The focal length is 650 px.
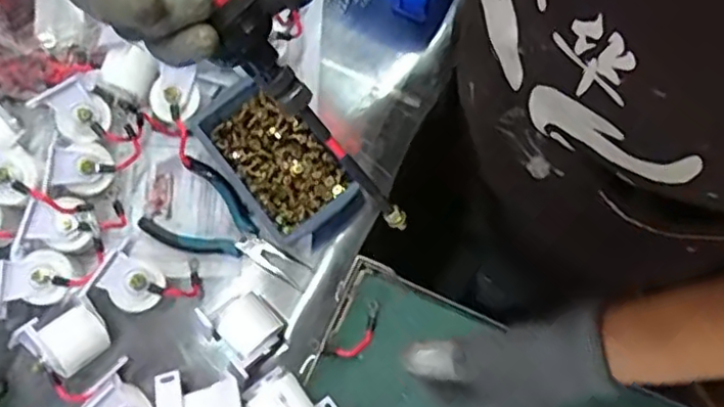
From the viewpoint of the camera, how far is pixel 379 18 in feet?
2.136

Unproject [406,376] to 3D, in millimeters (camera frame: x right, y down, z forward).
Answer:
(39, 151, 569)

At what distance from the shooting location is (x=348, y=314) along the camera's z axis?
58.5 centimetres

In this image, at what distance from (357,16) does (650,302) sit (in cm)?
39.4

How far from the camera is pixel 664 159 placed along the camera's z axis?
0.272 meters

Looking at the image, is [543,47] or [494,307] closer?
[543,47]

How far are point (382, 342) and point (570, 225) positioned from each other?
0.208 meters

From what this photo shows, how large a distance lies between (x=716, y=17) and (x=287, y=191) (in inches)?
16.66

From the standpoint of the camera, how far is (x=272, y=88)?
0.327 metres

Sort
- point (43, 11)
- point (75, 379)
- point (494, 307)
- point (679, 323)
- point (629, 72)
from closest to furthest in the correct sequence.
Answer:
point (629, 72) → point (679, 323) → point (75, 379) → point (43, 11) → point (494, 307)

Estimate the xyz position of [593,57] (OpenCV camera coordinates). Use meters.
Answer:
(0.094, -0.059, 0.264)

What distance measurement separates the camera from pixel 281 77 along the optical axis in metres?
0.327

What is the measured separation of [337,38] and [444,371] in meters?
0.367

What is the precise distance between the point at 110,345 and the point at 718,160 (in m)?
0.500

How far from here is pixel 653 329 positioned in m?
0.372

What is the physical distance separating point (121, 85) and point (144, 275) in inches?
6.86

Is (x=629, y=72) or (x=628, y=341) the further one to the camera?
(x=628, y=341)

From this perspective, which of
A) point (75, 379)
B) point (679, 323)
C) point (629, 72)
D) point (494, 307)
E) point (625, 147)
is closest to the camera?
point (629, 72)

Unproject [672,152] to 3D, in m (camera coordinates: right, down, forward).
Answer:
(0.126, -0.020, 0.264)

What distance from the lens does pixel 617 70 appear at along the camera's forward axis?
0.256 m

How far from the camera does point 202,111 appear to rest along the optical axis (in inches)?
22.60

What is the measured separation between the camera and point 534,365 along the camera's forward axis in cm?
38.1
